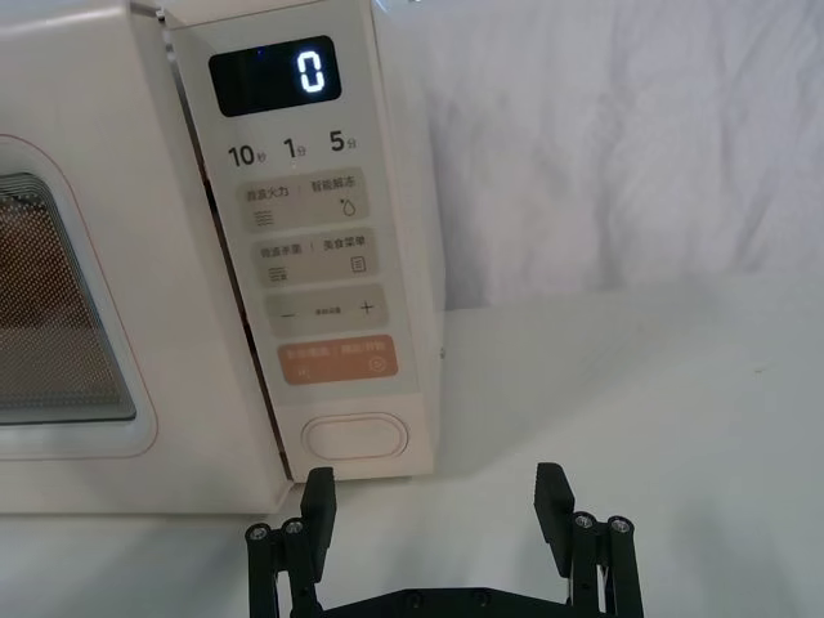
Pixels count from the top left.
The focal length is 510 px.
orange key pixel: (335, 361)
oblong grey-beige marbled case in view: no
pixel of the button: (357, 438)
